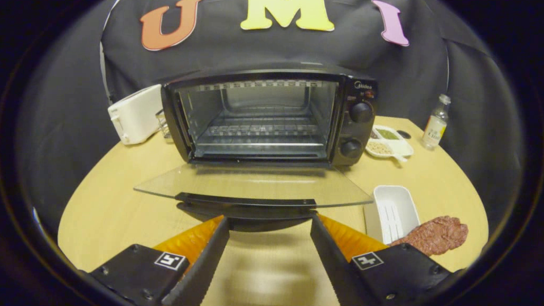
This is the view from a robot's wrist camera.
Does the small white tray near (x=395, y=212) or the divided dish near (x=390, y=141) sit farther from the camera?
the divided dish
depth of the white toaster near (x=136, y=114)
37.4 centimeters
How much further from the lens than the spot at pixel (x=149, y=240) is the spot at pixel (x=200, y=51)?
33.2 centimeters
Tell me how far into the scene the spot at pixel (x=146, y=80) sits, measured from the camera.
52.8 centimeters
